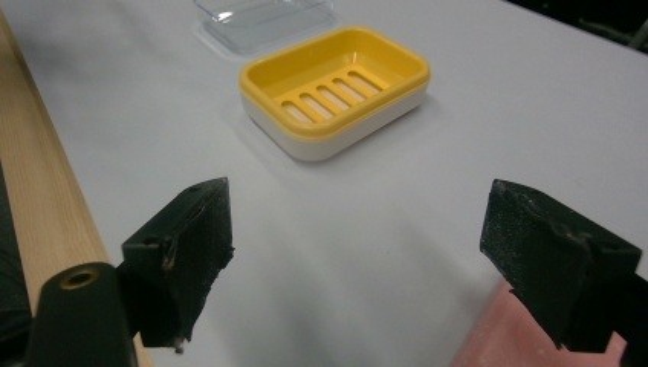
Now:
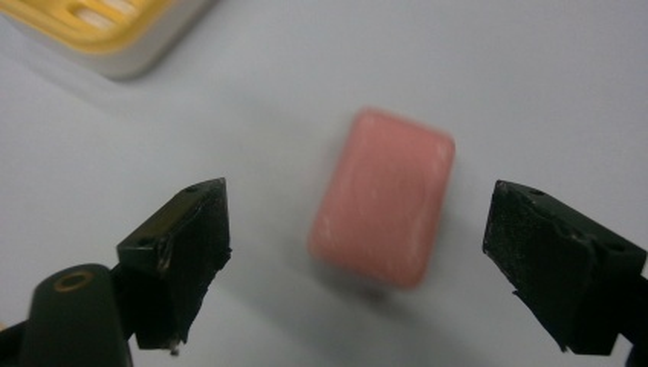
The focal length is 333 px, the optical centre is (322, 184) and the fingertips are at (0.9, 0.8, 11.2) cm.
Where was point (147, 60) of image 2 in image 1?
[331, 154]
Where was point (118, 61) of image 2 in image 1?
[309, 148]
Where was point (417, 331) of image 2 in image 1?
out of view
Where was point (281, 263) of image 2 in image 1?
out of view
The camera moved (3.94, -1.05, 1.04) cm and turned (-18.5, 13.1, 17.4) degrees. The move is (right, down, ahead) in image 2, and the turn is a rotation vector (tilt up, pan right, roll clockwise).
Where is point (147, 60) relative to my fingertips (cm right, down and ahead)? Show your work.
Match in image 1: (331, 154)
Lens distortion: small
With the camera's turn undone = (331, 154) rotated by (18.5, -13.1, -17.4) degrees = (224, 48)
Parallax in x = 224 - 147 = 77 px
Pixels from centre = 224 - 322 = -98 px
Depth = (focal length × move right - pixels from centre × move ahead) / parallax = (333 × 3.94 - (-98) × 1.04) / 77 = (1312.02 - (-101.92)) / 77 = 1413.94 / 77 = 18.4 cm
Right of the camera = (x - centre x) × depth / focal length = (147 - 322) × 18.4 / 333 = -9.7 cm
Down from the camera = (y - centre y) × depth / focal length = (60 - 184) × 18.4 / 333 = -6.9 cm
From the fingertips = (right, down, depth) - fingertips = (-9.7, -6.9, 18.4) - (0.9, 0.8, 11.2) = (-10.6, -7.7, 7.2) cm
If I closed now, would that point be between the fingertips? no
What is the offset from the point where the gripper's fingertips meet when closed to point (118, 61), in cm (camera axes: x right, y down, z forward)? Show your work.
Match in image 1: (309, 148)
Lens distortion: small
With the camera's turn undone = (309, 148) rotated by (18.5, -13.1, -17.4) degrees = (197, 47)
Parallax in x = 197 - 118 = 79 px
Pixels from centre = 197 - 322 = -125 px
Depth = (focal length × move right - pixels from centre × move ahead) / parallax = (333 × 3.94 - (-125) × 1.04) / 79 = (1312.02 - (-130)) / 79 = 1442.02 / 79 = 18.3 cm
Right of the camera ≈ -11.4 cm
Down from the camera ≈ -6.8 cm
From the fingertips = (right, down, depth) - fingertips = (-11.4, -6.8, 18.3) - (0.9, 0.8, 11.2) = (-12.3, -7.6, 7.1) cm
If I closed now, would that point be between the fingertips? no
